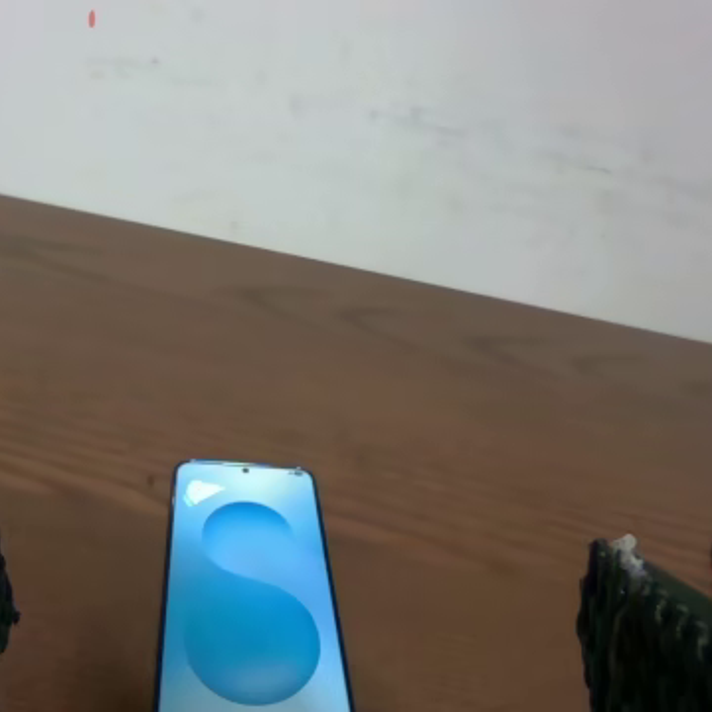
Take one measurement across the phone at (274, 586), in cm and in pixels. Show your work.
True size ≈ 7.3 cm
Edges: (165, 586), (333, 586)
Size in the image = 333 − 165 = 168 px
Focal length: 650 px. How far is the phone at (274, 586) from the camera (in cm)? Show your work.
Distance = focal length × true size / size in the image = 650 × 7.3 / 168 = 28.2 cm
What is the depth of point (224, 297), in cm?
51.4
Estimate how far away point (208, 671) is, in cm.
24.6
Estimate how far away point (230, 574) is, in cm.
28.5
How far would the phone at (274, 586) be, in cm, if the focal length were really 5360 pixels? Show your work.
Distance = focal length × true size / size in the image = 5360 × 7.3 / 168 = 232.9 cm
